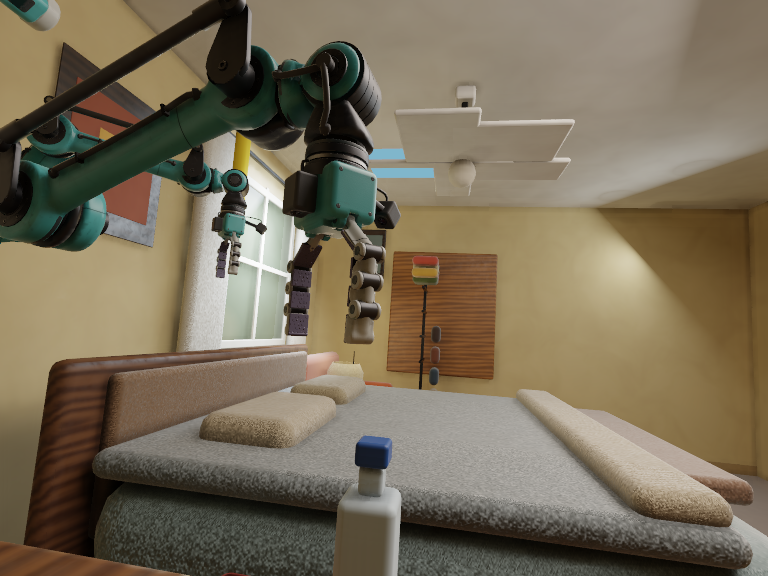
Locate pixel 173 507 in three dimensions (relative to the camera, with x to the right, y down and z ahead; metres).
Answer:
(-0.620, 0.647, 1.177)

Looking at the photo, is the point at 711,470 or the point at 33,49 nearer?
the point at 711,470

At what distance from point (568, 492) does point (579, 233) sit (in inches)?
146.82

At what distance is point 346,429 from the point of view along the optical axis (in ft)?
5.445

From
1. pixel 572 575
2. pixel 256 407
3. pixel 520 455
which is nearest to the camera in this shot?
pixel 572 575

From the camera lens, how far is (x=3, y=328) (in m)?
1.429

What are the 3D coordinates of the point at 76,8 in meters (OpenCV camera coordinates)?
(-1.265, -1.150, 1.644)

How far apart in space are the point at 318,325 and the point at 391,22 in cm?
332.9

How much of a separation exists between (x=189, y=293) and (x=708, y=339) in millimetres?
4686

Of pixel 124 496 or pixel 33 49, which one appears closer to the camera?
pixel 124 496

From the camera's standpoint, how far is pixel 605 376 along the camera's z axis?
4093mm

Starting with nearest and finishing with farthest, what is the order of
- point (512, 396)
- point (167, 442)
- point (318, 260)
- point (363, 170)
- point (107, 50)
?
point (363, 170) < point (167, 442) < point (107, 50) < point (512, 396) < point (318, 260)

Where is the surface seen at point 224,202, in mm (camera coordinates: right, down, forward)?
(-423, -227, 1060)

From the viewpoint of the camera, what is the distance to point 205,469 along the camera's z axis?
3.810ft

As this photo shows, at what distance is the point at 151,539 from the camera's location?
1.139 meters

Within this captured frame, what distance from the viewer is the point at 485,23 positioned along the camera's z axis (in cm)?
186.5

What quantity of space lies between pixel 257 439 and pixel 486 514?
0.774 m

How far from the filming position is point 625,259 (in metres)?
4.189

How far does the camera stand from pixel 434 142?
2.111 m

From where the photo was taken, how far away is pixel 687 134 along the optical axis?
2.716 m

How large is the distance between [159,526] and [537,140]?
86.50 inches

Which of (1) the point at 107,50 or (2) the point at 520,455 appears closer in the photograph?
(2) the point at 520,455

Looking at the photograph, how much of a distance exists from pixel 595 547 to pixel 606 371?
358.8 cm
